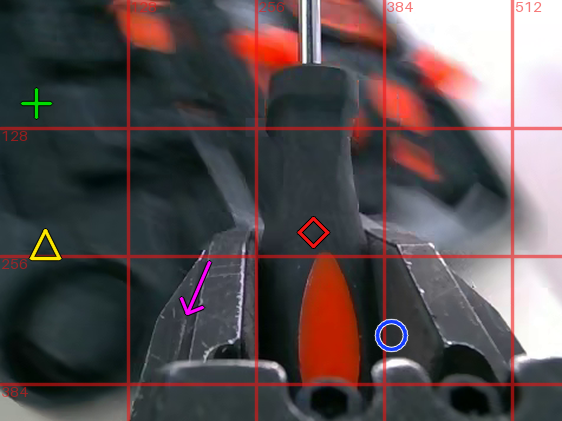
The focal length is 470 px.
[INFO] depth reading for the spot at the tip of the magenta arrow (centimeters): 6
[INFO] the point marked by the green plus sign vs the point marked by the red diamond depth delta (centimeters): 14
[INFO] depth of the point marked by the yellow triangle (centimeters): 18
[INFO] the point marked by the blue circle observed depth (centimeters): 7
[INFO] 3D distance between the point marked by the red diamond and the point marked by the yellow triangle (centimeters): 14
